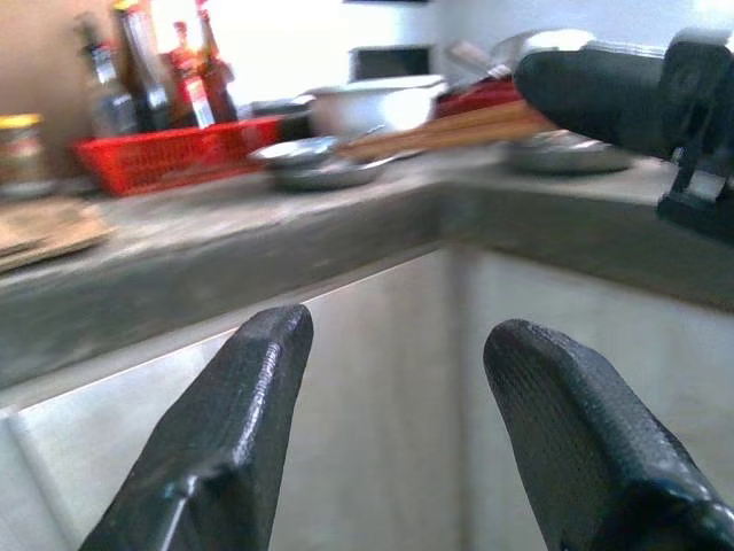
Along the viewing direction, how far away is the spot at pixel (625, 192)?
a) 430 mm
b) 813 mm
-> a) 430 mm
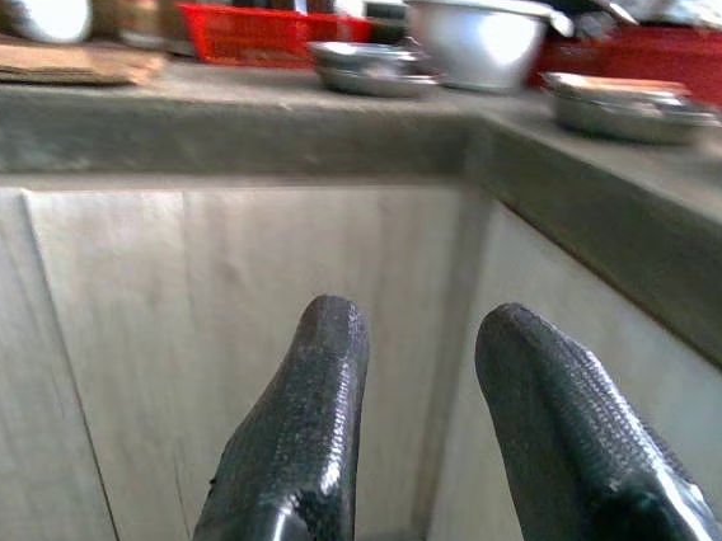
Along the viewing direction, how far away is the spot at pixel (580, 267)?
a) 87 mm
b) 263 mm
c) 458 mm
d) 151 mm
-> c) 458 mm
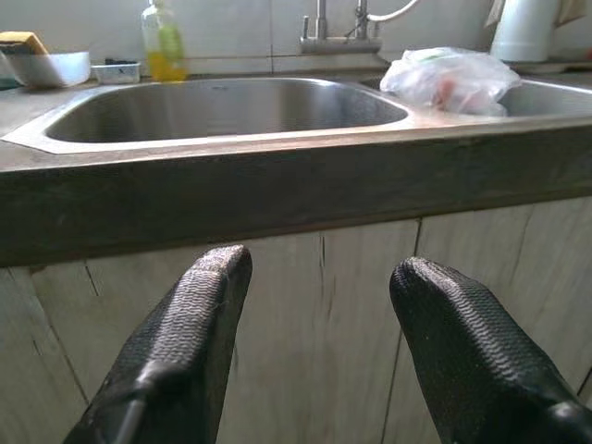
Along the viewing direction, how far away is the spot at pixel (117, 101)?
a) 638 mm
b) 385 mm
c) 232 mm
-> a) 638 mm
